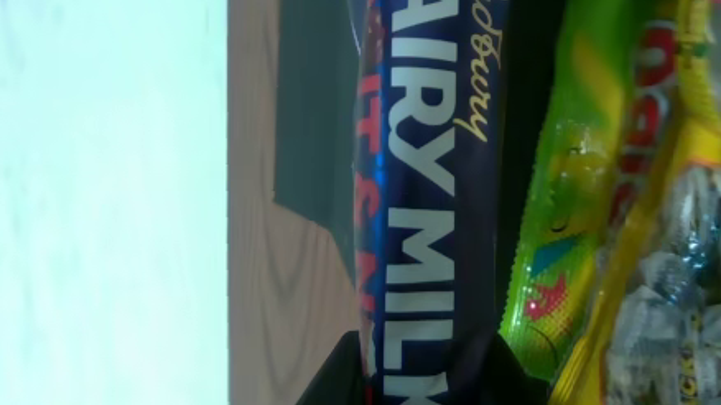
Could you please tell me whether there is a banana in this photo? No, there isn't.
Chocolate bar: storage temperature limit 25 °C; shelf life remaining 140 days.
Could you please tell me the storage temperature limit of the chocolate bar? 25 °C
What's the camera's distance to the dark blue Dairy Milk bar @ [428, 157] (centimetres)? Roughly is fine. Depth: 7cm.
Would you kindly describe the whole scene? A dark blue packet with white and gold lettering is seen close up, with black gripper fingers at the bottom edge. To the right are a shiny green packet and a yellow packet with a clear section showing wrapped pieces inside. On the left are a wood-look brown strip and a bright, pale area.
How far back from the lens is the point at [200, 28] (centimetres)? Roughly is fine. Approximately 43cm.
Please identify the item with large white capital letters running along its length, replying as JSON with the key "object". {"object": "Cadbury Dairy Milk chocolate bar"}
